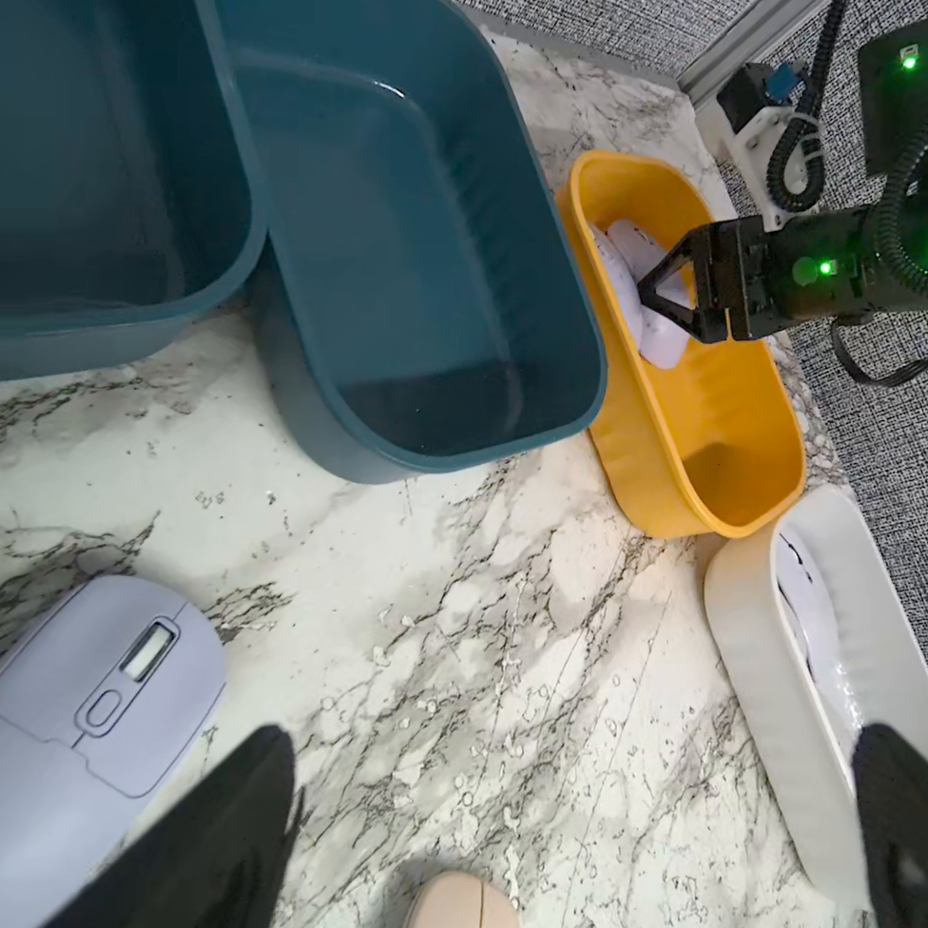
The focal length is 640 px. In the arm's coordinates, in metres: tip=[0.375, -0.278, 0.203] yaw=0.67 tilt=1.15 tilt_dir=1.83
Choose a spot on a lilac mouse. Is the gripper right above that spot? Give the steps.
Lilac mouse: at (25, 751)
Where the gripper would land: (193, 770)
Error right in the image ≈ -0.051 m
Error up in the image ≈ 0.003 m
Image right, in the arm's axes = (cos(yaw), sin(yaw)) = (cos(0.67), sin(0.67)) = (0.784, 0.621)
Image up, in the arm's axes = (-sin(yaw), cos(yaw)) = (-0.621, 0.784)
Move = error right × image right + error up × image up = -0.051 × (0.784, 0.621) + 0.003 × (-0.621, 0.784) = (-0.042, -0.029) m
New position = tip + move = (0.375, -0.278) + (-0.042, -0.029) = (0.333, -0.307) m
Distance to move = √((-0.042)² + (-0.029)²) = 0.051 m
Lined up (within 0.02 m)? 0.051 ≥ 0.02, so no
